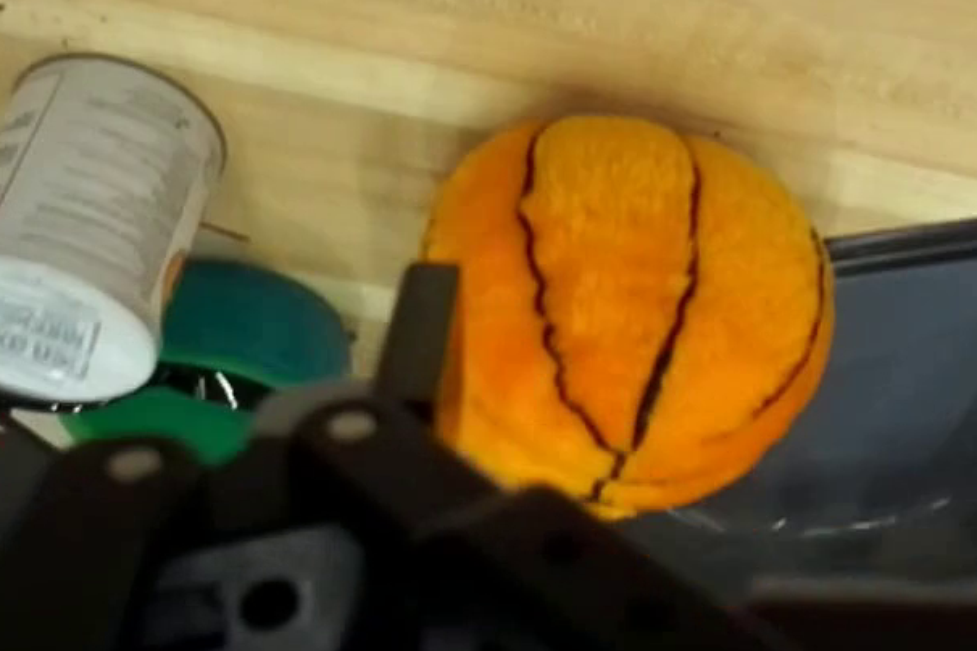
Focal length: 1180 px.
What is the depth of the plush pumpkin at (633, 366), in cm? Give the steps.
Physical span: about 12.2 cm
Endpoints: (620, 118), (642, 509)
Apparent span = sqrt((642 - 620)^2 + (509 - 118)^2) = 392 px
Distance from the camera = focal length * physical span / apparent span = 1180 * 12.2 / 392 = 36.7 cm
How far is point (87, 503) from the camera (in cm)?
9.9
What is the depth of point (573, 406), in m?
0.344
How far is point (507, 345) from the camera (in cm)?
34.5
